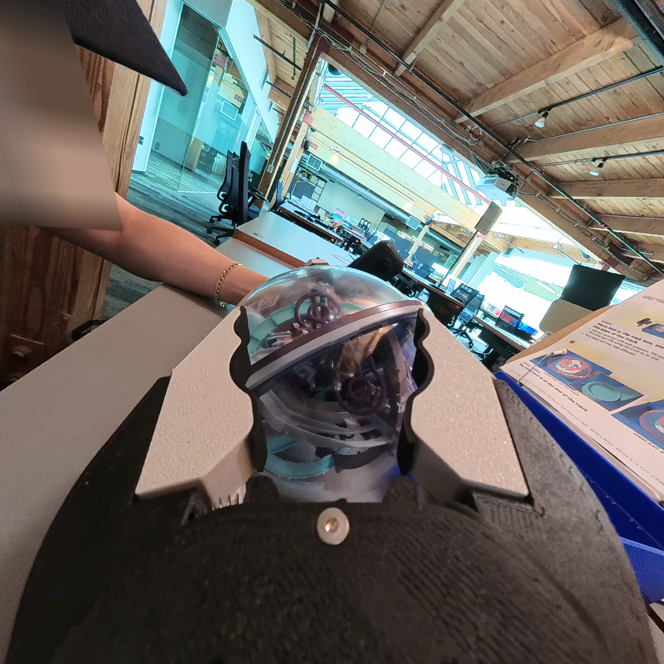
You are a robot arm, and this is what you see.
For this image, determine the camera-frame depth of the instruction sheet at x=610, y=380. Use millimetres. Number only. 368
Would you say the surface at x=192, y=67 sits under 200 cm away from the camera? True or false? False
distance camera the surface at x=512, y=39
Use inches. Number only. 121.2
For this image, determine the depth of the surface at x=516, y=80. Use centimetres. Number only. 345.6
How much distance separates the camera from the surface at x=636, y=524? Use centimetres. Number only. 25.6
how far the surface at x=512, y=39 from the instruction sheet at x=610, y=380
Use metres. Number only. 4.564
